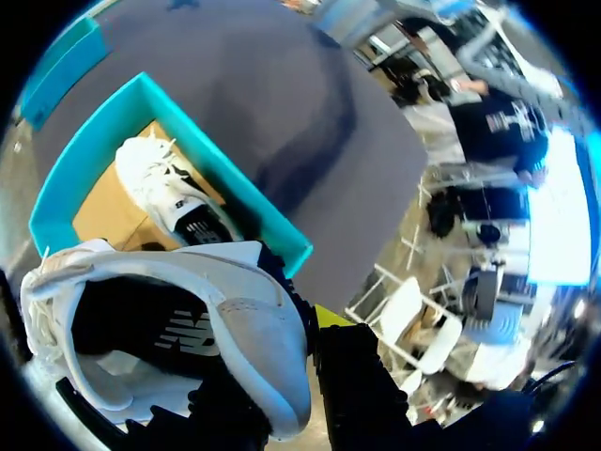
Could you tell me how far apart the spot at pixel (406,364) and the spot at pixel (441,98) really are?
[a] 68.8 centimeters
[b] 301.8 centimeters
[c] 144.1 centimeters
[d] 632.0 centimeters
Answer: [b] 301.8 centimeters
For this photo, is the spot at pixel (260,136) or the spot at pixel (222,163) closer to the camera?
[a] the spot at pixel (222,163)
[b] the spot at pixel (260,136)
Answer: [a] the spot at pixel (222,163)
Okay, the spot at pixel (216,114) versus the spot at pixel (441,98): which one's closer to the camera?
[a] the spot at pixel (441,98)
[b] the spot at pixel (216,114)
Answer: [b] the spot at pixel (216,114)
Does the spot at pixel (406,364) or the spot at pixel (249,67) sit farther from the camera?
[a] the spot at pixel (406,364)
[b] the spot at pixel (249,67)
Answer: [a] the spot at pixel (406,364)
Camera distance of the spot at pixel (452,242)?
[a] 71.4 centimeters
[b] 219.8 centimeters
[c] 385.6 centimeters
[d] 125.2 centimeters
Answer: [b] 219.8 centimeters
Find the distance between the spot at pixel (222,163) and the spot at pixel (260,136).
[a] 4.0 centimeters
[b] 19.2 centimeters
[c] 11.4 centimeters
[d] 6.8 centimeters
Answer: [b] 19.2 centimeters
